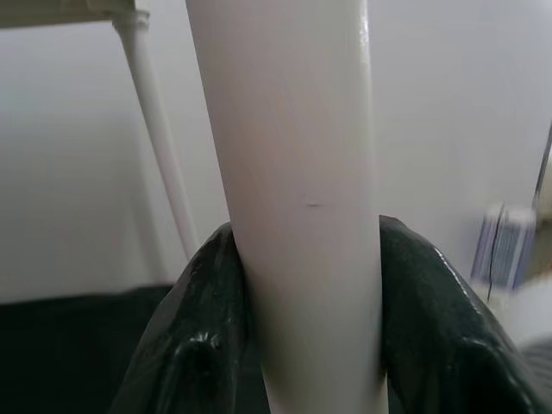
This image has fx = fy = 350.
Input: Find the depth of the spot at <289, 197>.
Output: 65 millimetres
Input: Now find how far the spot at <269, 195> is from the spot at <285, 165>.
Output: 6 millimetres
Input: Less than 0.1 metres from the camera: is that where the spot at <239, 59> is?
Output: yes
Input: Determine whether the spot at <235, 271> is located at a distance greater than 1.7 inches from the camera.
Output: yes
